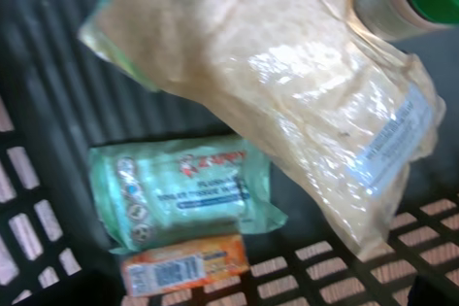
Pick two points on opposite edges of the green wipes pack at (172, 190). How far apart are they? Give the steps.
Physical span ≈ 12.1 cm
Endpoints: (95, 202), (269, 177)
Span in pixels = √((269 - 95)² + (202 - 177)²) = 176 px
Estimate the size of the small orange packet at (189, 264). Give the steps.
Physical span ≈ 7.4 cm
Endpoints: (124, 279), (243, 252)
Span in pixels = √((243 - 124)² + (279 - 252)²) = 122 px
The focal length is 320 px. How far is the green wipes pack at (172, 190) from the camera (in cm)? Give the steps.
Depth = focal length × physical span / span in pixels = 320 × 12.1 / 176 = 22.0 cm
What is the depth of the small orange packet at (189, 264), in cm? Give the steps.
Depth = focal length × physical span / span in pixels = 320 × 7.4 / 122 = 19.4 cm
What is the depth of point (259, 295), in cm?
21.2
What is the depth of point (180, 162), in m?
0.21
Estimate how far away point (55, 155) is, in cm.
21.0
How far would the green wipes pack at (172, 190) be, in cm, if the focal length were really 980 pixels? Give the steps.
Depth = focal length × physical span / span in pixels = 980 × 12.1 / 176 = 67.4 cm
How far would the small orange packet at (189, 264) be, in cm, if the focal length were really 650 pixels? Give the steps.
Depth = focal length × physical span / span in pixels = 650 × 7.4 / 122 = 39.4 cm
